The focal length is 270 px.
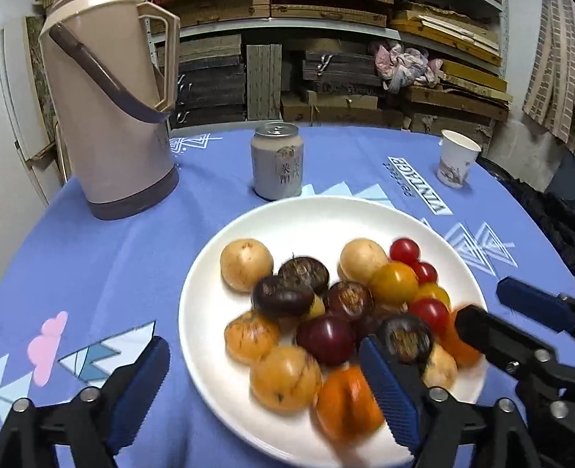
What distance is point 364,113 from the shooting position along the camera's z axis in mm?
1223

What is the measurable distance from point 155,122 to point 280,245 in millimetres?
230

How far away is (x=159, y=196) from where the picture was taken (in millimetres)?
356

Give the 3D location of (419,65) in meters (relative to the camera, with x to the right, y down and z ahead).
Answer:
(0.647, -0.828, 1.014)

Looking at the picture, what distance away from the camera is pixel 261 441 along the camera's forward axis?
0.115 m

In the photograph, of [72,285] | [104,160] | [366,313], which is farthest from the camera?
[104,160]

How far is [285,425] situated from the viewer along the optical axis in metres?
0.142

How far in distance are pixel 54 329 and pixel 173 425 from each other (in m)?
0.175

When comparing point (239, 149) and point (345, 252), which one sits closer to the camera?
point (345, 252)

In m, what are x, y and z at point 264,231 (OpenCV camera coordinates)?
(-0.023, -0.003, 0.270)

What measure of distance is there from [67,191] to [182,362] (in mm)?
442

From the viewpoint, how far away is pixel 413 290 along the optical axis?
19.0 centimetres

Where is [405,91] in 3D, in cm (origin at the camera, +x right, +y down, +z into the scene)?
(57.0, -69.5, 108.3)

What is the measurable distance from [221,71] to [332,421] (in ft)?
4.352

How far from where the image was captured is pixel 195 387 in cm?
17.0

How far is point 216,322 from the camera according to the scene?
0.651 feet

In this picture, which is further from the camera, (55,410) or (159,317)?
(159,317)

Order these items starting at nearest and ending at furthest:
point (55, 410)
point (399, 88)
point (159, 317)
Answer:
1. point (55, 410)
2. point (159, 317)
3. point (399, 88)

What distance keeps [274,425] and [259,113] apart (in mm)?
1330

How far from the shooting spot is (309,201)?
11.44 inches

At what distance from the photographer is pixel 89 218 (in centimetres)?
33.5

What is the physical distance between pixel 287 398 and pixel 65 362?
21.1 cm

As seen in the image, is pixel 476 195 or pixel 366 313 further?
pixel 476 195
